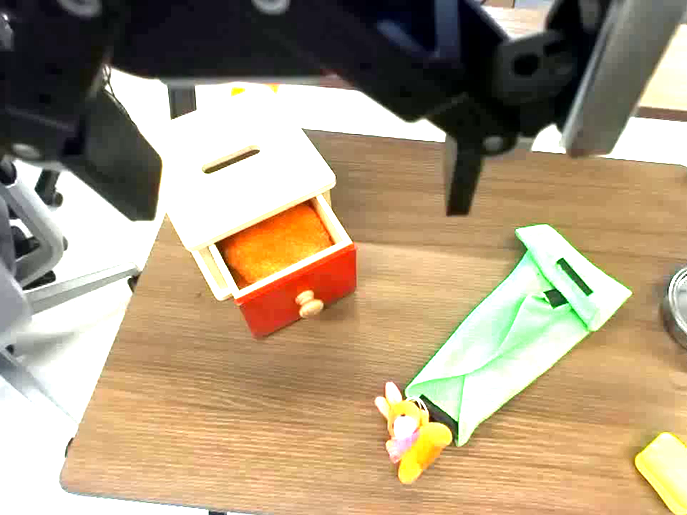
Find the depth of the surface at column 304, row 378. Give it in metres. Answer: approximately 0.510 m
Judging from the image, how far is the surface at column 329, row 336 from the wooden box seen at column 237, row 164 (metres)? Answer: approximately 0.191 m
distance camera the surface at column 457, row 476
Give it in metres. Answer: approximately 0.455 m
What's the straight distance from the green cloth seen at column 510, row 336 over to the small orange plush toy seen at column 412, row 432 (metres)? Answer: approximately 0.141 m
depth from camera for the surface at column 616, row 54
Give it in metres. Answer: approximately 0.080 m
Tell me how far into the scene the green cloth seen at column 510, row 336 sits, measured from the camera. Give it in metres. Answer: approximately 0.504 m
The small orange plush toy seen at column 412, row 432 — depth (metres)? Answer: approximately 0.443 m
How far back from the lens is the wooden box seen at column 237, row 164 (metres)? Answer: approximately 0.506 m
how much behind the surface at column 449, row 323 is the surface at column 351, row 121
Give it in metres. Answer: approximately 1.081 m
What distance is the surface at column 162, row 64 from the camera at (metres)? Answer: approximately 0.091 m
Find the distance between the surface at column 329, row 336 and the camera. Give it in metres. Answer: approximately 0.534 m
